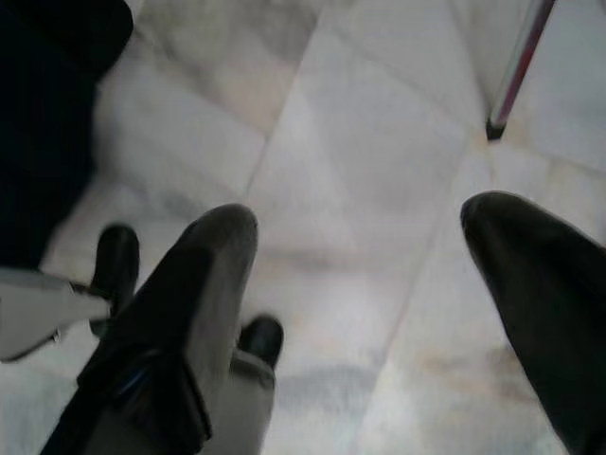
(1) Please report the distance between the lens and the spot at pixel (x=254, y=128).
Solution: ~25.4 inches
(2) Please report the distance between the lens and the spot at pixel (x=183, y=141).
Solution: ~25.2 inches
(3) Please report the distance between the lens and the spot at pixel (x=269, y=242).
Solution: ~25.0 inches
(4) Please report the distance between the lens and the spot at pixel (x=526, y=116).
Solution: ~25.8 inches
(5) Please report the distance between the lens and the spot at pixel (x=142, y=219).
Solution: ~24.9 inches
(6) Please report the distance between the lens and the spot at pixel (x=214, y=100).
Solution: ~25.4 inches
